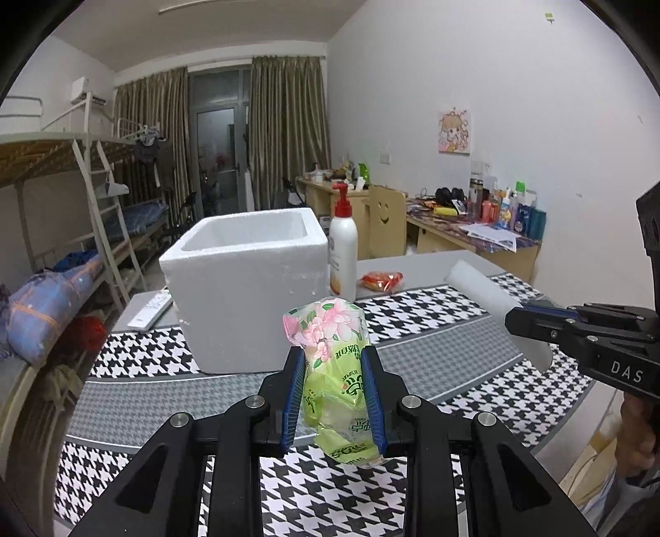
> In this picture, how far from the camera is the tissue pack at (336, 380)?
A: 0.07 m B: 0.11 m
B
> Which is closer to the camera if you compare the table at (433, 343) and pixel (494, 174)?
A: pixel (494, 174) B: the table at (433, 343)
B
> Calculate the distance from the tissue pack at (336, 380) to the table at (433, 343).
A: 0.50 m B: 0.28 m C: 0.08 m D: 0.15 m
B
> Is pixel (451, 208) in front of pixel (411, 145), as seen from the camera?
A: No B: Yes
B
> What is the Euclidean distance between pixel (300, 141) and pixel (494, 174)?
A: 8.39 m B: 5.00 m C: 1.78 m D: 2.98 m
D
